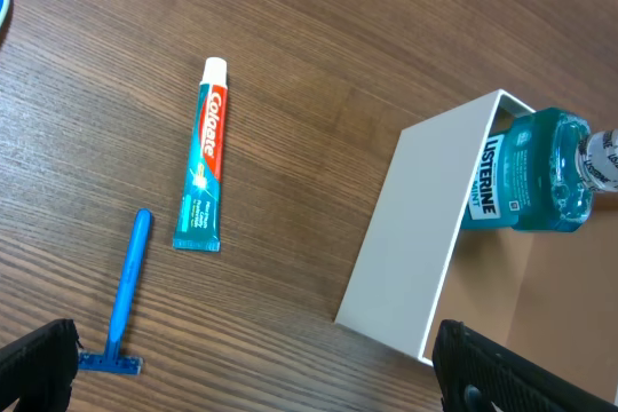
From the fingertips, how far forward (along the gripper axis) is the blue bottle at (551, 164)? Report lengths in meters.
~0.129 meters
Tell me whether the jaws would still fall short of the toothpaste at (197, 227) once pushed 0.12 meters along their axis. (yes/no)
yes
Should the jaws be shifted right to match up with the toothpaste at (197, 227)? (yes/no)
no
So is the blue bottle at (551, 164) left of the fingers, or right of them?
right
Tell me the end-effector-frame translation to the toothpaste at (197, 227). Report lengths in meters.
0.043 meters to the left; 0.060 meters down; 0.165 meters forward
